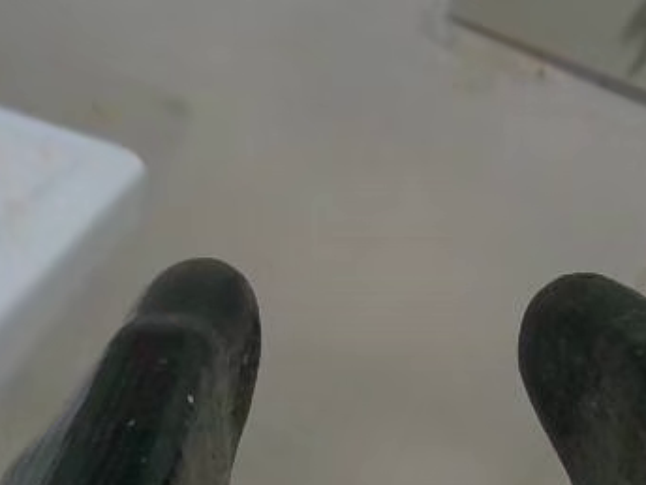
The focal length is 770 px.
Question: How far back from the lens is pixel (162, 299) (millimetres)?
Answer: Estimated at 87 mm.

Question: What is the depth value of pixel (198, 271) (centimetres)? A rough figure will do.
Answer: Its depth is about 10 cm.

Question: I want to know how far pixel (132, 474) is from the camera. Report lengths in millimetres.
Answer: It's roughly 60 mm from the lens.

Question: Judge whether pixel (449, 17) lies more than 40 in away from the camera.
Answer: No.

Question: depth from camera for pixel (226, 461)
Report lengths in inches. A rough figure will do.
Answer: Close to 3 in.

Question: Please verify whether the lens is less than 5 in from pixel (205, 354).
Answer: Yes.

